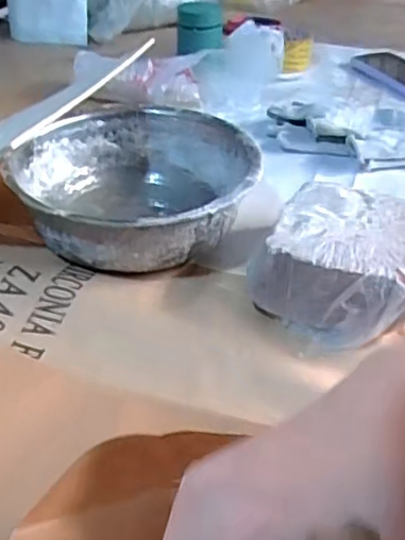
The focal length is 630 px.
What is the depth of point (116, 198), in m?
0.536
